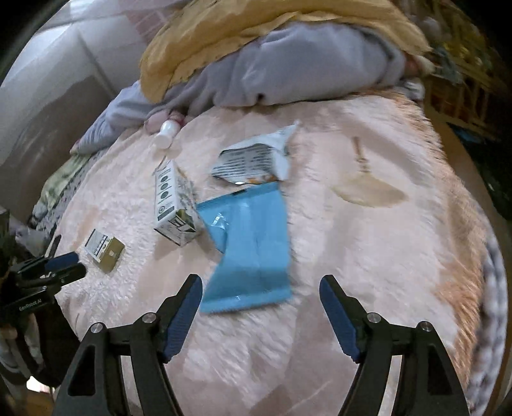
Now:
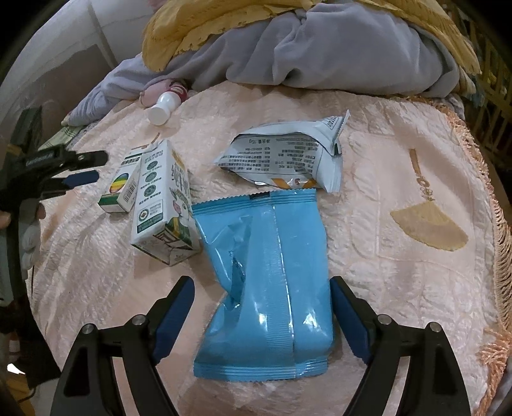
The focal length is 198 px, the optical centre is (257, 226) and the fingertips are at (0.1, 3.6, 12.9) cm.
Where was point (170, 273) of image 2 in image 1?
[181, 252]
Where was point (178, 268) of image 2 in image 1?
[186, 247]
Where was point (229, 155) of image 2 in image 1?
[218, 166]
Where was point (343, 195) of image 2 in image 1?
[296, 181]
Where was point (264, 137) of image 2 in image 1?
[239, 150]
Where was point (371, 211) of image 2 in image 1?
[317, 188]
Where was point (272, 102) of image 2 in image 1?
[250, 120]
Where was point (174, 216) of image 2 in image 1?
[181, 208]
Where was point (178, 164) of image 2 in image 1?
[182, 176]
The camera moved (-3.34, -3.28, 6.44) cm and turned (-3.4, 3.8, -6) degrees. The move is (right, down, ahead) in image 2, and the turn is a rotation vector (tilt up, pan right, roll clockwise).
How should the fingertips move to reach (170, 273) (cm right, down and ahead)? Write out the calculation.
In image 1: (181, 252)
Lens distortion: too large to triangulate
Depth ≈ 15.0 cm
Right of the camera ≈ -7.3 cm
Down from the camera ≈ 3.9 cm
From the fingertips = (right, down, depth) - fingertips = (-7.3, 3.9, 15.0) - (0.1, 3.6, 12.9) = (-7.4, 0.3, 2.1) cm
Between the fingers? no
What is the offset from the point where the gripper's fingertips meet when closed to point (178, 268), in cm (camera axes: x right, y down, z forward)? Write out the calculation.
In image 1: (186, 247)
Lens distortion: small
Without the rotation = (186, 247) rotated by (3.4, -3.8, 6) degrees = (170, 227)
Parallax in y = 227 - 268 = -41 px
Pixels from centre = 227 - 226 = 1 px
Depth = (focal length * move down - pixels from centre * move ahead) / parallax = (198 * (-3.28) - 1 * 6.44) / (-41) = (-649.44 - 6.44) / (-41) = -655.88 / (-41) = 16.0 cm
Right of the camera ≈ -6.9 cm
Down from the camera ≈ 3.7 cm
From the fingertips = (right, down, depth) - fingertips = (-6.9, 3.7, 16.0) - (0.1, 3.6, 12.9) = (-7.0, 0.1, 3.1) cm
Between the fingers? no
